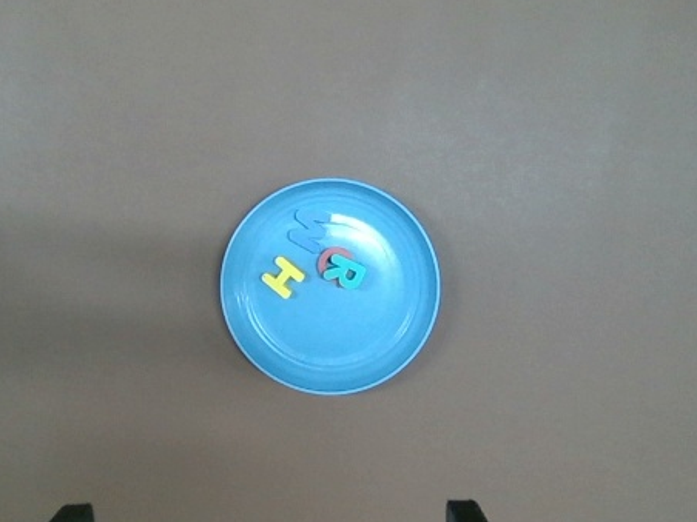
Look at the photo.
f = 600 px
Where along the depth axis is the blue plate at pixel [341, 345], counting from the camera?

Approximately 0.557 meters.

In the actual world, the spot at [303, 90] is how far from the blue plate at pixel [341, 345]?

I get 0.236 meters.

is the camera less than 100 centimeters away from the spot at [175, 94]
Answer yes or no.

yes

